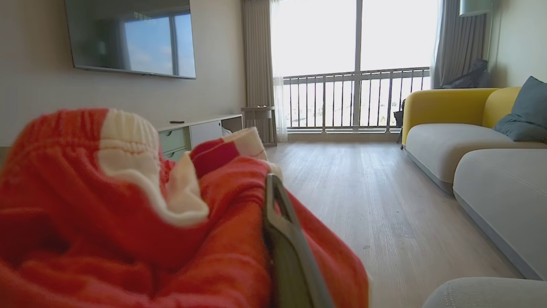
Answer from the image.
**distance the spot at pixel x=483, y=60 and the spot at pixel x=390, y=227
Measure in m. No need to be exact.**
2.56

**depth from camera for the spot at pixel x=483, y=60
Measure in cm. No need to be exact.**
279

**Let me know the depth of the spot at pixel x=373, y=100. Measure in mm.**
3576

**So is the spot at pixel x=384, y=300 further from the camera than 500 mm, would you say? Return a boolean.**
true

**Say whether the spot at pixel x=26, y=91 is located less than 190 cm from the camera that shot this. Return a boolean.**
true

